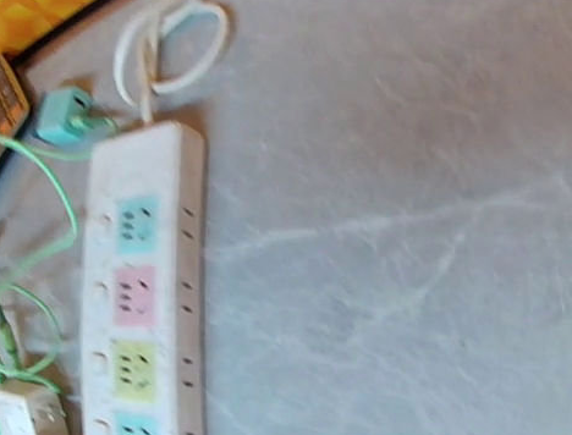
1. Along the viewing direction, how far away is the spot at pixel (471,343) (millimetres)? Leave out the unit.
229
2. Estimate the camera's range to the spot at pixel (116,362). Measure in millimetres. Leave out the unit.
281
3. In this picture, how far from the camera is the spot at pixel (260,334) (millimetres)? Leave out the unit.
278
4. Please verify whether the lens is less than 160 millimeters from the spot at pixel (135,318). Write 1 for yes and 0 for no.
0
